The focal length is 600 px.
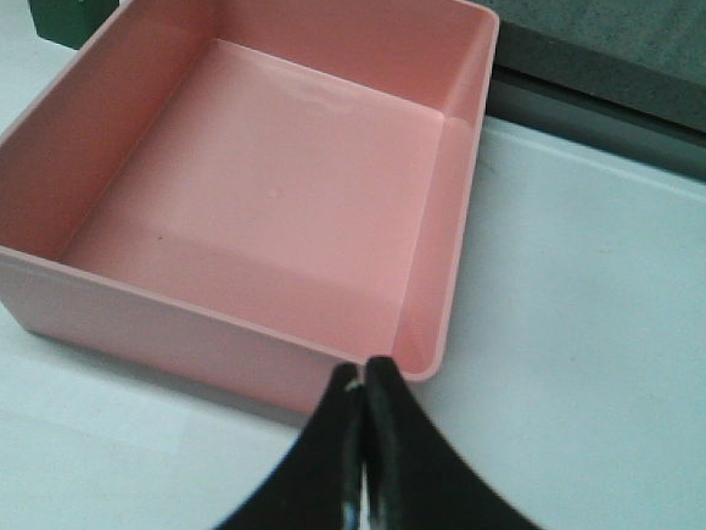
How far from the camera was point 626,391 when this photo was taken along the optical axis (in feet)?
1.350

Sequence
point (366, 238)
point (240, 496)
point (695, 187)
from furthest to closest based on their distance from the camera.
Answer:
point (695, 187)
point (366, 238)
point (240, 496)

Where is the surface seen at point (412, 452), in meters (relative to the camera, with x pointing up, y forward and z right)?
(-0.025, 0.081, 0.008)

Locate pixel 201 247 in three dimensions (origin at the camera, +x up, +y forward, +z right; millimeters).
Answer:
(11, 400, -101)

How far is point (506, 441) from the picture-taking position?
0.374 meters

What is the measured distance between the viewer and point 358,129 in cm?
49.7

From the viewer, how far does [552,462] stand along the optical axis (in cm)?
37.2

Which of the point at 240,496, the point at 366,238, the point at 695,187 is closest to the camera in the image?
the point at 240,496

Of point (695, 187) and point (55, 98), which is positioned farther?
point (695, 187)

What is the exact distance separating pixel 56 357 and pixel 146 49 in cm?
21.1

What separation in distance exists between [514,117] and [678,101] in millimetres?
132

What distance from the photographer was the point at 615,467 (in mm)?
379

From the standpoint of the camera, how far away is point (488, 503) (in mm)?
70

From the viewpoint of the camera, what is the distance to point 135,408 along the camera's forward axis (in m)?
0.337

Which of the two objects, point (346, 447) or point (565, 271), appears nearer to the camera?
point (346, 447)

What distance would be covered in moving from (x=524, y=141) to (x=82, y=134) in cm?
36.4

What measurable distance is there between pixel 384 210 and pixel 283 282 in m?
0.103

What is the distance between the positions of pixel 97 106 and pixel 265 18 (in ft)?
0.610

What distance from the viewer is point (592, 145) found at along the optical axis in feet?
1.804

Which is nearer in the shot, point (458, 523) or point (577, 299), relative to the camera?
point (458, 523)

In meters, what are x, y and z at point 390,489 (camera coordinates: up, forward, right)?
(-0.027, 0.075, 0.005)

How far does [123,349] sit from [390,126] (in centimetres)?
28.7

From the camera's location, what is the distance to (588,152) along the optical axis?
0.547 meters
